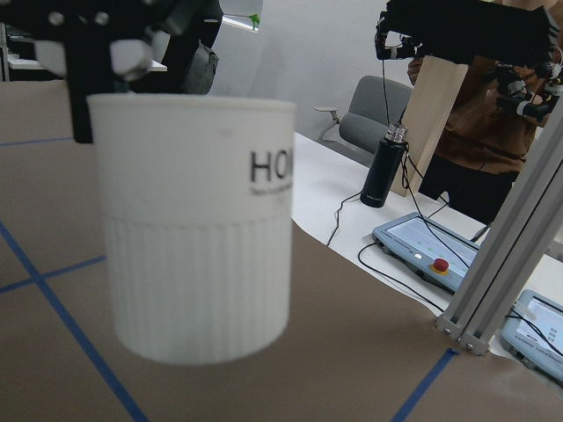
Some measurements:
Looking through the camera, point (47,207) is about 627 millimetres away.
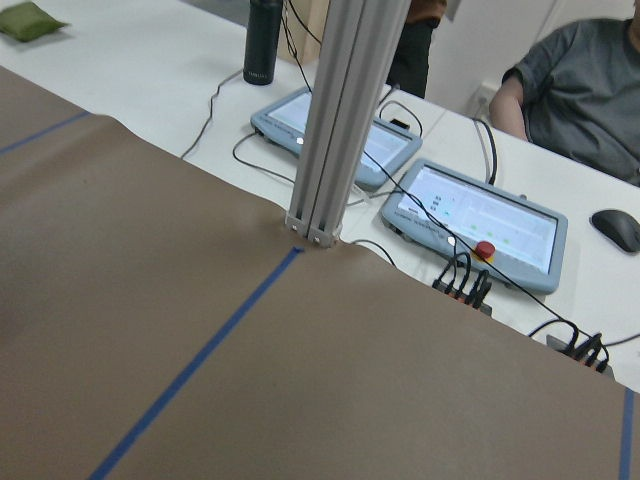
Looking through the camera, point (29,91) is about 701 millimetres away.
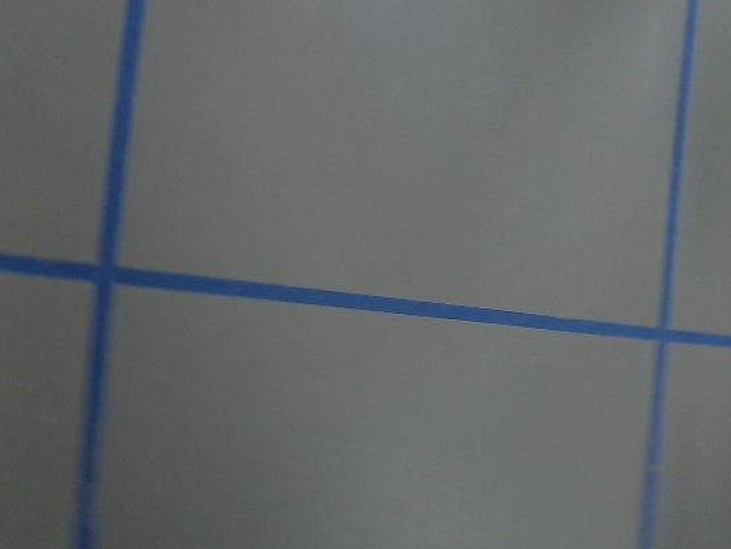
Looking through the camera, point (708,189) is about 502 millimetres away.
